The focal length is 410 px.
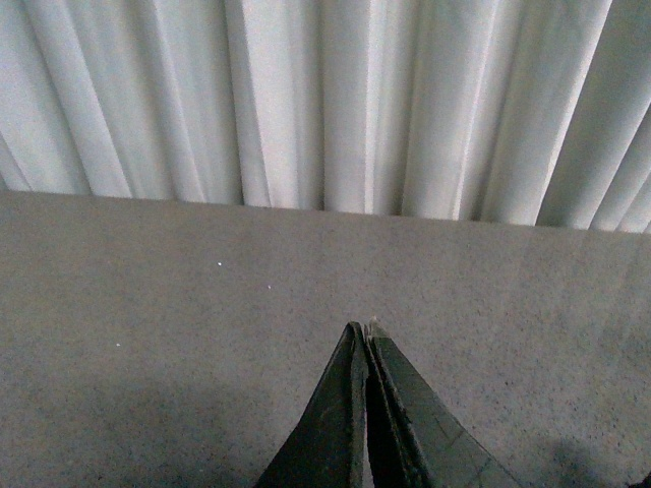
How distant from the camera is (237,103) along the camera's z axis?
570mm

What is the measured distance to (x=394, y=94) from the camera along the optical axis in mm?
570

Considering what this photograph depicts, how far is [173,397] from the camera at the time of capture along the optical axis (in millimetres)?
370

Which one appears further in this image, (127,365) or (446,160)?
(446,160)

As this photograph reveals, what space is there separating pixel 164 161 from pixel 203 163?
0.07 meters

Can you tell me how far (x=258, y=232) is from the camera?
63.0 centimetres

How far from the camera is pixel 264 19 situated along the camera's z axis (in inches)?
19.76

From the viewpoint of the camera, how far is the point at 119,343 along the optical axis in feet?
1.40

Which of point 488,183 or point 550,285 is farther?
point 488,183

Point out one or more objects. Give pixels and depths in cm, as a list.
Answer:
- curtain [326, 102]: 56.8 cm

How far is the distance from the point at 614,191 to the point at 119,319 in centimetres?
69.4

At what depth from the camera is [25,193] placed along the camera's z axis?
0.74m

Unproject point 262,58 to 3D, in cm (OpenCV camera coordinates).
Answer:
(-8.1, -24.9, 52.5)

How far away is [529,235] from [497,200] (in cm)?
7.2

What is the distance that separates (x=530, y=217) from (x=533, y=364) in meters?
0.30

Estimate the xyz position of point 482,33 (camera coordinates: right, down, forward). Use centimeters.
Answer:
(19.4, -26.7, 49.4)

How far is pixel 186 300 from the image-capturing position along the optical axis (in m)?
0.49

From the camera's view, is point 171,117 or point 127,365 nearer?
point 127,365
